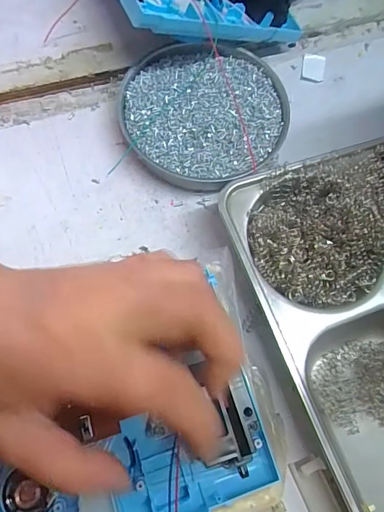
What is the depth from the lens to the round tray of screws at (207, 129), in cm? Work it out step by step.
Opposite edges: (118, 116), (290, 116)
Physical span across the view ≈ 14.3 cm
Apparent span = 290 - 118 = 172 px
Focal length ≈ 400 px
Depth = focal length · physical span / apparent span = 400 · 14.3 / 172 = 33.3 cm
